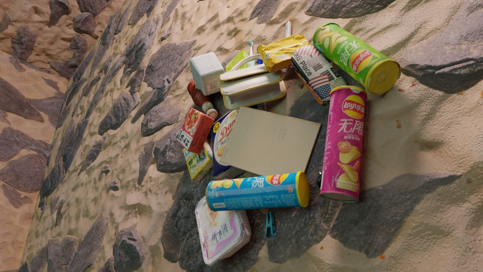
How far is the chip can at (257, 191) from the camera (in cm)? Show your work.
Opposite edges: (205, 194), (309, 189)
Actual size across the line of sight ≈ 21.8 cm
Size in the image = sqrt((309 - 205)^2 + (194 - 189)^2) = 104 px
Focal length ≈ 350 px
Distance from the camera = focal length * actual size / size in the image = 350 * 21.8 / 104 = 73.4 cm
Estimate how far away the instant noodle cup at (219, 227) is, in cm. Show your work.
Opposite edges: (205, 196), (205, 263)
Actual size across the line of sight ≈ 16.0 cm
Size in the image = 263 - 196 = 67 px
Distance from the camera = focal length * actual size / size in the image = 350 * 16.0 / 67 = 83.6 cm
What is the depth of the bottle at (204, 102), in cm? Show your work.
Opposite edges: (187, 85), (217, 115)
Actual size across the line of sight ≈ 13.9 cm
Size in the image = sqrt((217 - 187)^2 + (115 - 85)^2) = 42 px
Distance from the camera = focal length * actual size / size in the image = 350 * 13.9 / 42 = 115.8 cm
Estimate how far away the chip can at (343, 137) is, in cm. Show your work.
Opposite edges: (347, 85), (338, 201)
Actual size across the line of sight ≈ 21.8 cm
Size in the image = sqrt((347 - 338)^2 + (201 - 85)^2) = 116 px
Distance from the camera = focal length * actual size / size in the image = 350 * 21.8 / 116 = 65.8 cm
